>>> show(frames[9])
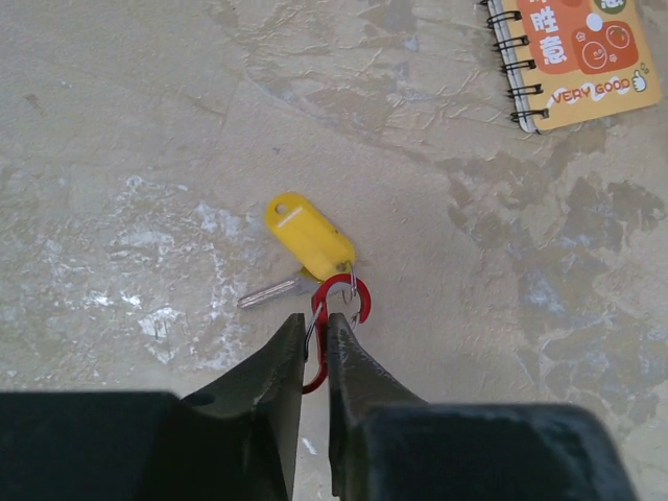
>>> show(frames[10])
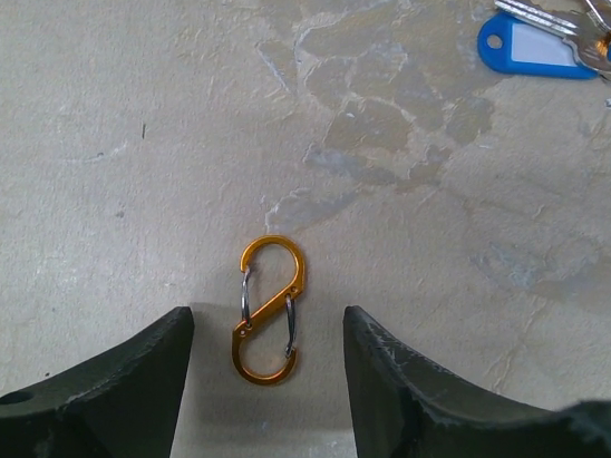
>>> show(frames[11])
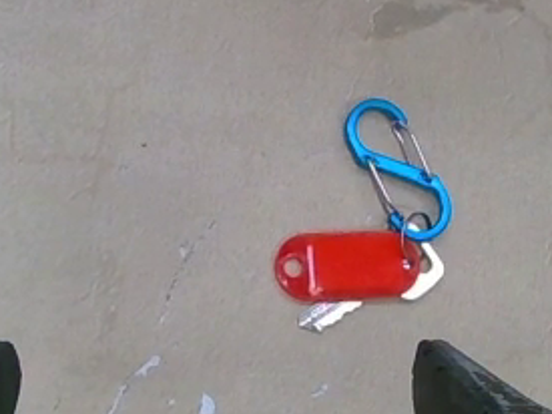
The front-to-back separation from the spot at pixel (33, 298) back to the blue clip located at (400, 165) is 35 millimetres.
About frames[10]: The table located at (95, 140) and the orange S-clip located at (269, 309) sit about 86 millimetres from each other.
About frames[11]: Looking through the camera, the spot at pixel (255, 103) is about 262 millimetres away.
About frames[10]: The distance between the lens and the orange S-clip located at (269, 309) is 151 millimetres.
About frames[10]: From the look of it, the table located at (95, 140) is 153 millimetres from the camera.
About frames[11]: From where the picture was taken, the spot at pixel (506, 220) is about 280 millimetres away.
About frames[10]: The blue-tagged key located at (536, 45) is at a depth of 160 millimetres.
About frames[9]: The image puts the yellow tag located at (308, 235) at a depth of 179 millimetres.
